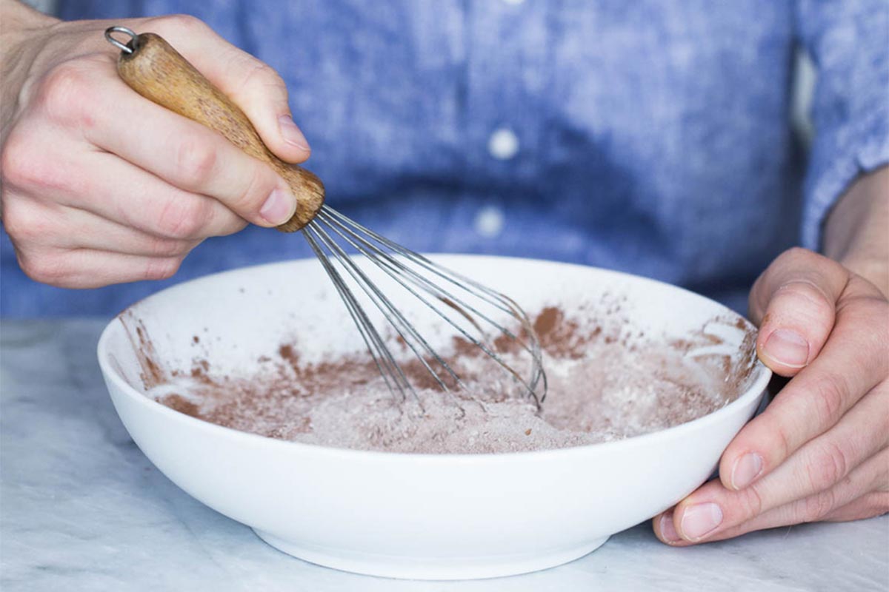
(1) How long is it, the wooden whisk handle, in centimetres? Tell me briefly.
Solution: I make the wooden whisk handle about 10.3 cm.
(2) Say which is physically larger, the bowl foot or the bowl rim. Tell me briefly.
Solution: The bowl rim, in real size.
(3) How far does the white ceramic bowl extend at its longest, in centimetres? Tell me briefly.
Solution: Maybe 21.9 cm.
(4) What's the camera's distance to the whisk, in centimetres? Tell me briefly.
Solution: 63.5 cm or so.
